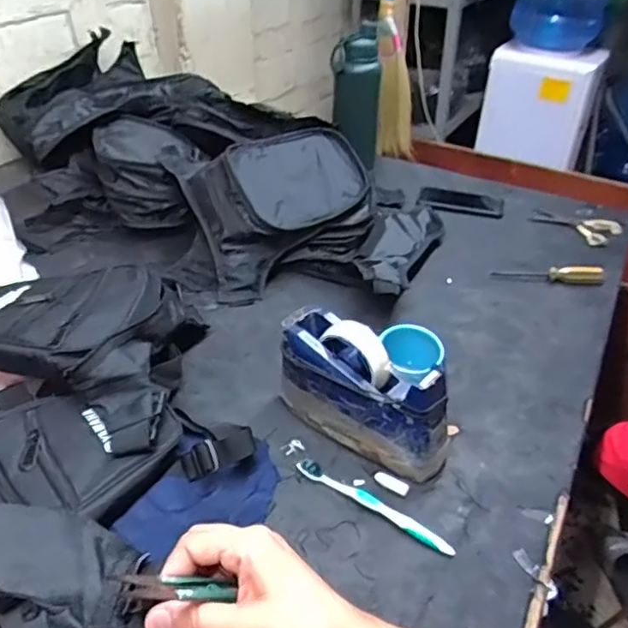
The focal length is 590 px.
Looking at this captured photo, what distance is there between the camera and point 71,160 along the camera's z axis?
1.04 meters

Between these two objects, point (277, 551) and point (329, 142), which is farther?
point (329, 142)

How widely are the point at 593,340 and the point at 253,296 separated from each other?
1.630 feet

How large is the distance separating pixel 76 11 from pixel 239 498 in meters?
1.20

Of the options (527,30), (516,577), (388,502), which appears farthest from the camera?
(527,30)

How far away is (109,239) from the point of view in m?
1.04

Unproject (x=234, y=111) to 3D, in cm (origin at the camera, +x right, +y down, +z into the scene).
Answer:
(-15.1, -38.5, 114.6)

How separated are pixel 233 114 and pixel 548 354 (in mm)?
734

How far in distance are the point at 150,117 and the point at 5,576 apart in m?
0.95

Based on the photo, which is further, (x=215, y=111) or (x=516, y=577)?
(x=215, y=111)

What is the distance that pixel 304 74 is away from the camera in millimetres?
2176

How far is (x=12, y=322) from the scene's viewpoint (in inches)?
25.69

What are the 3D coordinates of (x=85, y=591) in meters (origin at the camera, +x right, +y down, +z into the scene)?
(-0.123, 0.150, 0.317)

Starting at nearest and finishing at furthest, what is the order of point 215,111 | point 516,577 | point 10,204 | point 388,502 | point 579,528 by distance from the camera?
point 516,577, point 388,502, point 10,204, point 215,111, point 579,528

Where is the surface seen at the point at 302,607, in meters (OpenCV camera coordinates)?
(-0.006, 0.154, 0.304)

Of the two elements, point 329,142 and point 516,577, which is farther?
point 329,142

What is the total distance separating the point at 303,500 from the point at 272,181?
20.15 inches

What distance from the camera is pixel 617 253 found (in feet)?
3.19

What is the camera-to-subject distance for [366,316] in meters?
0.84

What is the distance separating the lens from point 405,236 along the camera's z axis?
97.0 centimetres

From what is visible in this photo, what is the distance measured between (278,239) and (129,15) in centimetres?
89.1

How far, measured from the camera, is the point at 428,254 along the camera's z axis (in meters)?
0.97

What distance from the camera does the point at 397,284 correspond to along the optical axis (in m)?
0.81
